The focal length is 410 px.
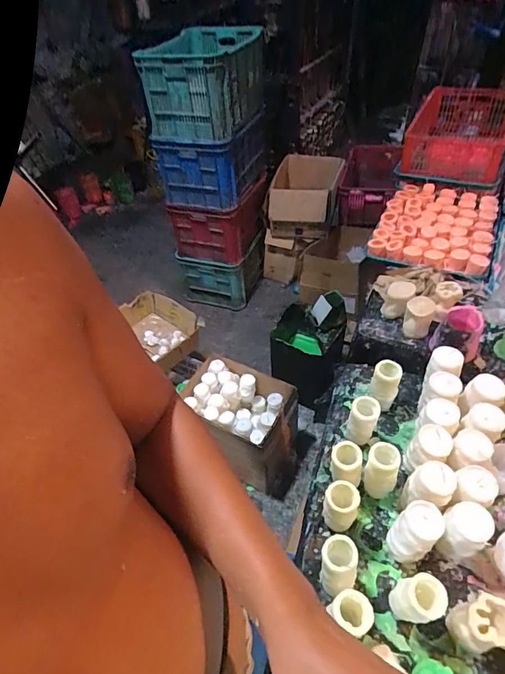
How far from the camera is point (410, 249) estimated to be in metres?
1.16

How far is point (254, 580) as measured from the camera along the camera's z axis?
1.033 ft

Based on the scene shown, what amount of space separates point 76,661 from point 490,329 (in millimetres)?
1042

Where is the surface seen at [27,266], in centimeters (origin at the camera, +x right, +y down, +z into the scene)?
(-13.5, -4.2, 24.7)

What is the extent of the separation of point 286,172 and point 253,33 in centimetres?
56.9

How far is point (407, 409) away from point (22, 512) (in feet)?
2.55

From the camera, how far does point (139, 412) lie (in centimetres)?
37.5

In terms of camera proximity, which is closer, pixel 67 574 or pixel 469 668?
pixel 67 574

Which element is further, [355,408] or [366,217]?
[366,217]

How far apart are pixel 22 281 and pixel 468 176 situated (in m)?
1.59

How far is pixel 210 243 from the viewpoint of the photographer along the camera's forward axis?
5.887 feet

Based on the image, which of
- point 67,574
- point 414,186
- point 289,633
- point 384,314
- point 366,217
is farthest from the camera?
point 366,217

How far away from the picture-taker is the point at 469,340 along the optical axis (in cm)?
85.9

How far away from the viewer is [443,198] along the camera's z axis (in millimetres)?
1343

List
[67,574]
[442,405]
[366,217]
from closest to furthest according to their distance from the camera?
[67,574] → [442,405] → [366,217]

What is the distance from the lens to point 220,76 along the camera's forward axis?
4.355 feet

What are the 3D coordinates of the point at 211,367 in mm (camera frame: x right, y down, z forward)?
(-142, 105, 1440)

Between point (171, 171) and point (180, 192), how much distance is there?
8.2cm

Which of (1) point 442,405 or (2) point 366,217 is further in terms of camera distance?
(2) point 366,217

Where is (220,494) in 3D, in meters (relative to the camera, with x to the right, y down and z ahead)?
(-0.029, 0.141, 0.370)

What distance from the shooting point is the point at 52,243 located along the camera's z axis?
27.1 cm

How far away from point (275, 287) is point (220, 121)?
0.95 m

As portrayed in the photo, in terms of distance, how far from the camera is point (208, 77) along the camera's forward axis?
133.5cm
